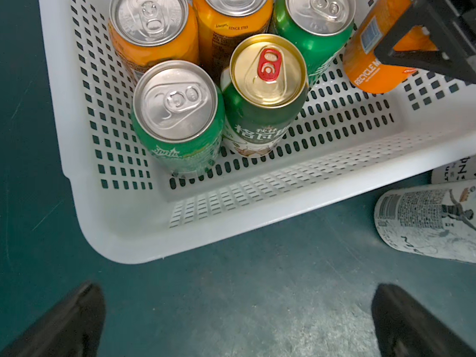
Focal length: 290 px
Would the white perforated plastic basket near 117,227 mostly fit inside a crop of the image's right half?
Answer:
no
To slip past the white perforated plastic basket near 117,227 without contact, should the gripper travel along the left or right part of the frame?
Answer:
right
